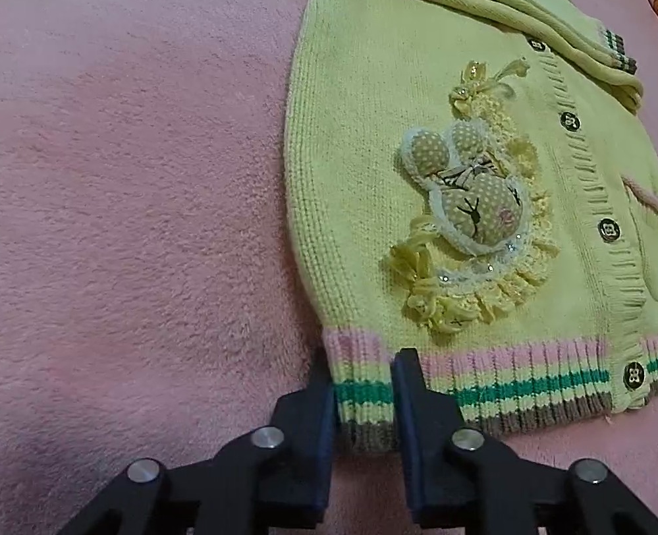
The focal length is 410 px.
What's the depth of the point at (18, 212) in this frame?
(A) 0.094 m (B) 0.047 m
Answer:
(A) 0.094 m
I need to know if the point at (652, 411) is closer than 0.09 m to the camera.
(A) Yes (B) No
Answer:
(B) No
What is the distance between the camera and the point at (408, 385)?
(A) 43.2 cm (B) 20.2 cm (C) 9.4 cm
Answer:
(C) 9.4 cm
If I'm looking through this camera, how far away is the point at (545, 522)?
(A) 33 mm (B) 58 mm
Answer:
(B) 58 mm
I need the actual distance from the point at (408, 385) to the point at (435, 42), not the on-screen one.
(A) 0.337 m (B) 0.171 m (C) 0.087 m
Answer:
(B) 0.171 m
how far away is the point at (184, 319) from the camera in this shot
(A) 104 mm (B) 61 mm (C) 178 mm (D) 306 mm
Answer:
(A) 104 mm
